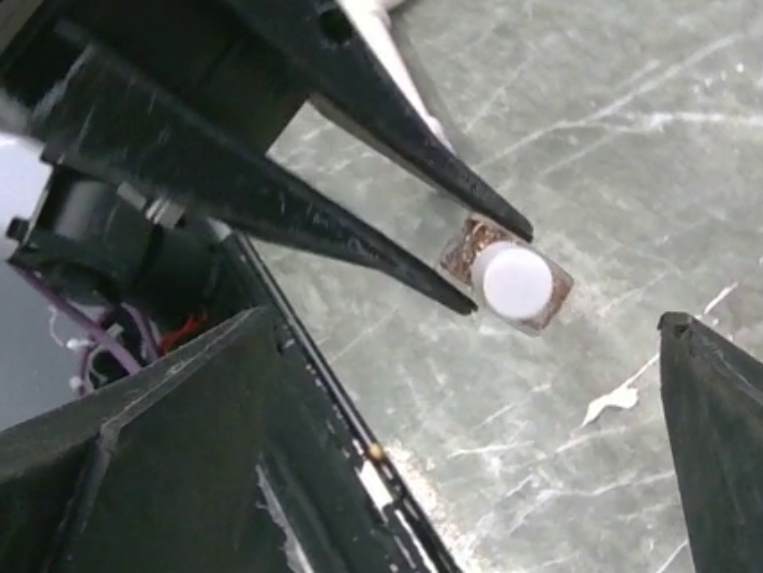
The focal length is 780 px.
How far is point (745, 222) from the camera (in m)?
0.444
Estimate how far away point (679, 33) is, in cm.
51.7
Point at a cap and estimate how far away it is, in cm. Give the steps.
Location: (513, 271)
Edge pixels: (513, 244), (513, 319)
Size in the image = 319 - 244 = 75 px
Actual size ≈ 2.0 cm
Distance = focal length × actual size / size in the image = 780 × 2.0 / 75 = 20.8 cm
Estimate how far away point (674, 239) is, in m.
0.456
